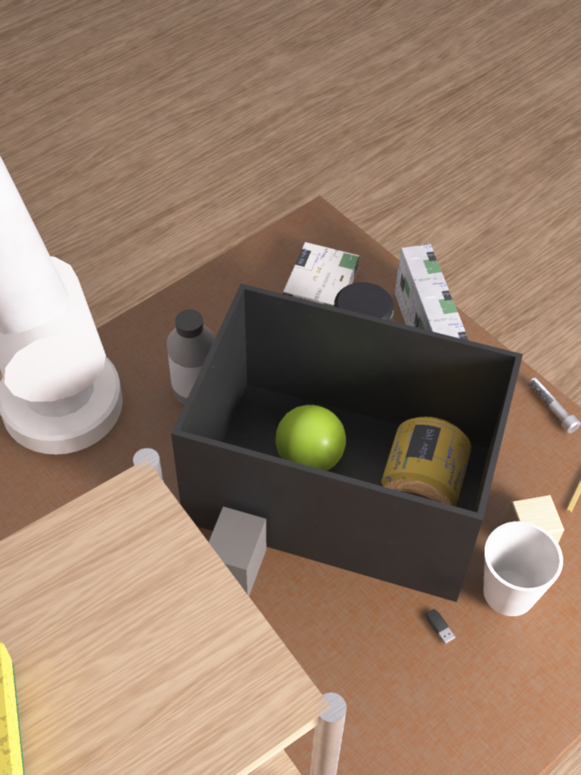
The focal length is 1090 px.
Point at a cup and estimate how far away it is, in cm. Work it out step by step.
Location: (519, 566)
Edge pixels: (521, 613), (524, 522)
Size in the image = sqrt((524 - 521)**2 + (613 - 522)**2) = 91 px
Actual size ~ 9.4 cm
Distance from the camera = focal length * actual size / size in the image = 1090 * 9.4 / 91 = 112.6 cm
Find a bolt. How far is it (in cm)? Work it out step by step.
Location: (555, 406)
Edge pixels: (528, 382), (576, 429)
Size in the image = sqrt((576 - 528)**2 + (429 - 382)**2) = 67 px
Actual size ~ 7.8 cm
Distance from the camera = focal length * actual size / size in the image = 1090 * 7.8 / 67 = 126.9 cm
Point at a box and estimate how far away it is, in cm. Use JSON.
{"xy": [321, 274], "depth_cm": 134.6}
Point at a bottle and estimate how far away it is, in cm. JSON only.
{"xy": [187, 351], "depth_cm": 118.4}
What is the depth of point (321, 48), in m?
3.039
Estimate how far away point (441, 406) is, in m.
1.191
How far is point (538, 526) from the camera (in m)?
1.078
